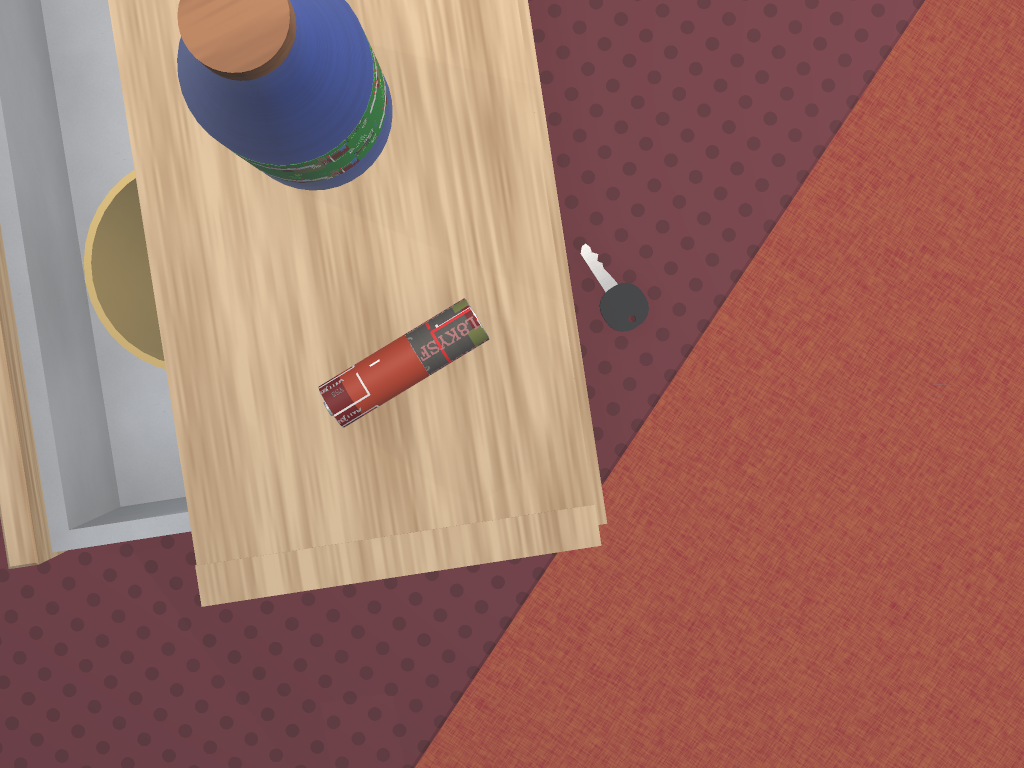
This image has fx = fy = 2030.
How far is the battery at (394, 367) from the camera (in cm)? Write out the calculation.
Real size ≈ 6.6 cm
Endpoints: (327, 409), (477, 318)
Size in the image = √((477 − 327)² + (409 − 318)²) = 175 px
Distance from the camera = focal length × real size / size in the image = 2030 × 6.6 / 175 = 76.6 cm
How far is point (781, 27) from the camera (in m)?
1.104
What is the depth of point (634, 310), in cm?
110.3
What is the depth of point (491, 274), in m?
0.774
